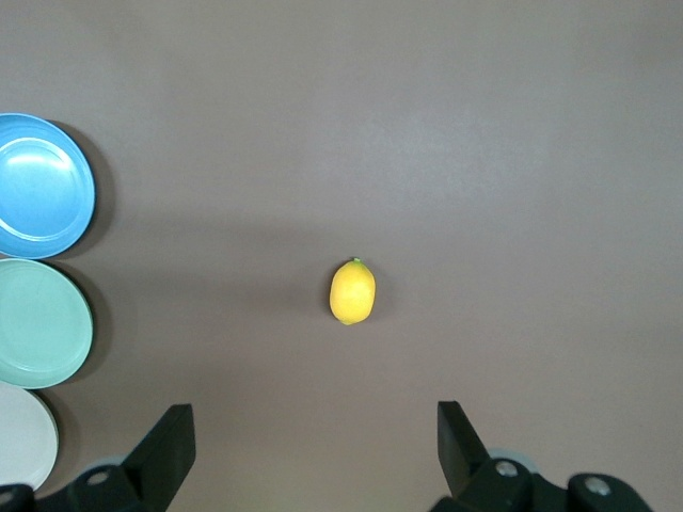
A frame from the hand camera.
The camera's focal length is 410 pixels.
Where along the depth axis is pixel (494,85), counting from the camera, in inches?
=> ~21.7 in
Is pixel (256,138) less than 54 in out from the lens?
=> yes
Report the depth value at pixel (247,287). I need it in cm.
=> ~60.5 cm
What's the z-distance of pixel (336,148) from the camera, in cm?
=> ~56.9 cm
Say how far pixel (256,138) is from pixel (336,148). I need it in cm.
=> ~11.1 cm
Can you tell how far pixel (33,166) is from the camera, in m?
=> ~0.568 m
